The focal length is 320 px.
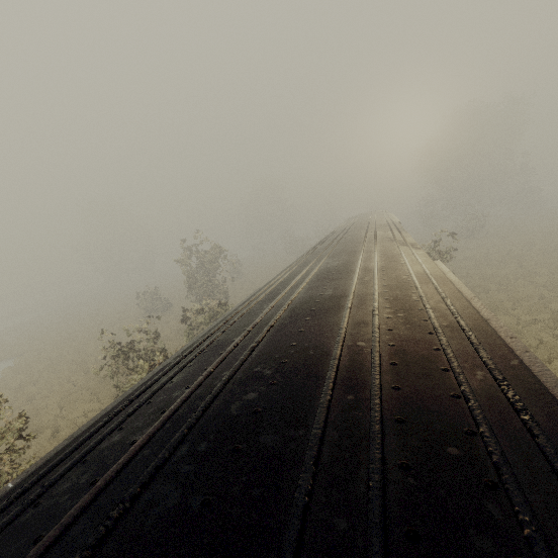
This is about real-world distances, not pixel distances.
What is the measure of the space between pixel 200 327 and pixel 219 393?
46.2 ft

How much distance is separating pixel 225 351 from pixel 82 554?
204cm

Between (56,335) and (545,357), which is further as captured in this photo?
(56,335)

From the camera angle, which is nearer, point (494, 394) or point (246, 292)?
point (494, 394)

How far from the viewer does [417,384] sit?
2114 mm

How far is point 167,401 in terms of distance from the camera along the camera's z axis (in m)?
2.57

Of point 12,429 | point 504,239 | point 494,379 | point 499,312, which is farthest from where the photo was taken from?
point 504,239

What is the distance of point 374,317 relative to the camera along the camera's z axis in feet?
10.7

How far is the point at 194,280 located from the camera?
23.2 metres

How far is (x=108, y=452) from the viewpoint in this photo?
207 centimetres

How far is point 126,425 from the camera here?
7.93 ft

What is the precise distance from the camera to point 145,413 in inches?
97.9

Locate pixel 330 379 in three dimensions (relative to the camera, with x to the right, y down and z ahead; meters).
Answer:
(0.35, 0.69, 2.19)

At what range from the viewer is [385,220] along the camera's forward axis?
16.4 metres

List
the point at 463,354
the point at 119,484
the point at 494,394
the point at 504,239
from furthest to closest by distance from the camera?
the point at 504,239
the point at 463,354
the point at 494,394
the point at 119,484

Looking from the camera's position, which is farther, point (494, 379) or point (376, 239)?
point (376, 239)

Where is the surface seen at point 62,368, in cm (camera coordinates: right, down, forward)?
(-1413, 585, 2048)

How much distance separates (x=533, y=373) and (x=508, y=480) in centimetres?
115
